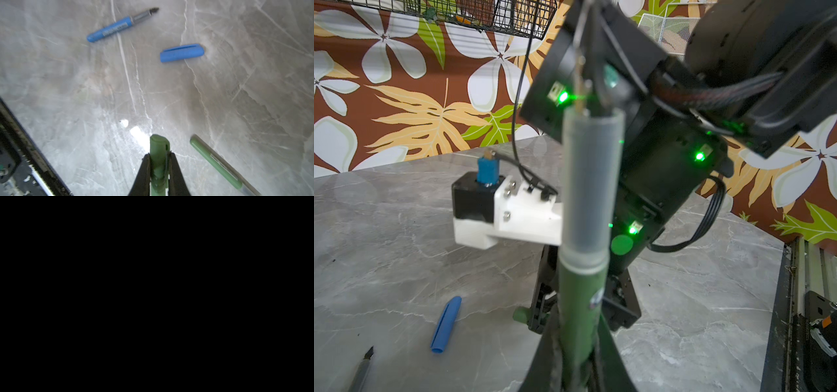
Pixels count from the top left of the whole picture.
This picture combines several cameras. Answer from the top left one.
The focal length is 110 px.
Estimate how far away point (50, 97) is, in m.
0.210
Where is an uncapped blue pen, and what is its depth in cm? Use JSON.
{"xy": [119, 25], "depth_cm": 16.6}
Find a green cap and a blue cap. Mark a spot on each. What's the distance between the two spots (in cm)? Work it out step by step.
Green cap: at (158, 147), depth ≈ 8.3 cm
Blue cap: at (181, 52), depth ≈ 14.8 cm
Offset across the image ≈ 9.7 cm
Depth offset = 14.8 − 8.3 = 6.5 cm
Straight-line distance = √(offset across the image² + depth offset²) = √(9.7² + 6.5²) = 11.7 cm
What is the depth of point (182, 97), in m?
0.160
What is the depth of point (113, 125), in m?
0.185
